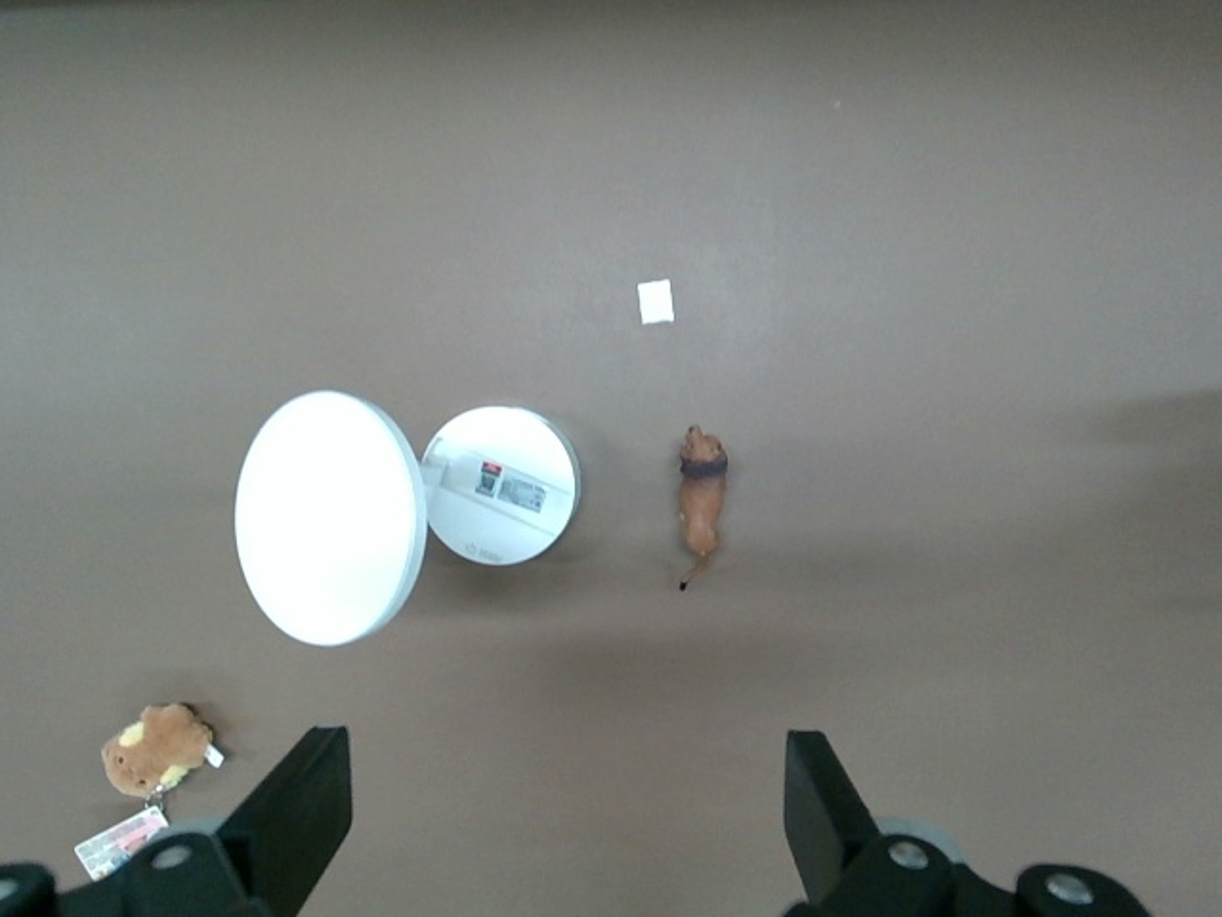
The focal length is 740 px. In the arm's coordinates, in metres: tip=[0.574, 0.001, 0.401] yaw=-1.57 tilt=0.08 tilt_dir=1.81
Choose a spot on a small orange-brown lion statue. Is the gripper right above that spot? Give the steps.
Small orange-brown lion statue: at (701, 457)
Going straight down, the gripper lands at: (647, 490)
Error right in the picture ~ 0.040 m
Error up in the picture ~ 0.032 m
Picture right, in the arm's axes = (cos(yaw), sin(yaw)) = (cos(-1.57), sin(-1.57)) = (0.001, -1.000)
Picture up, in the arm's axes = (-sin(yaw), cos(yaw)) = (1.000, 0.001)
Move = error right * picture right + error up * picture up = 0.040 * (0.001, -1.000) + 0.032 * (1.000, 0.001) = (0.032, -0.040) m
Goal = tip + move = (0.574, 0.001) + (0.032, -0.040) = (0.606, -0.039) m
Length of the move = sqrt(0.032**2 + (-0.040)**2) = 0.051 m
Lined up (within 0.02 m)? 0.051 >= 0.02, so no
